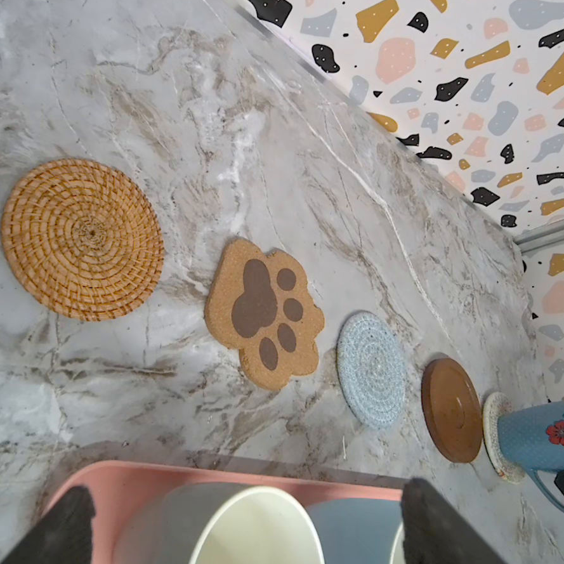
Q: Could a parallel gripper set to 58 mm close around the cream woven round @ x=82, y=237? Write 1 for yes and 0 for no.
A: 0
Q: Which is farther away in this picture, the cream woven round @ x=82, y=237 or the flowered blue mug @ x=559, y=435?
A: The flowered blue mug
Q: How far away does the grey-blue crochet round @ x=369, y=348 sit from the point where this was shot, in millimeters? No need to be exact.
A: 433 mm
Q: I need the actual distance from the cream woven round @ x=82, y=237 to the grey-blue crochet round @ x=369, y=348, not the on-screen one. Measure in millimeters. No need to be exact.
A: 294 mm
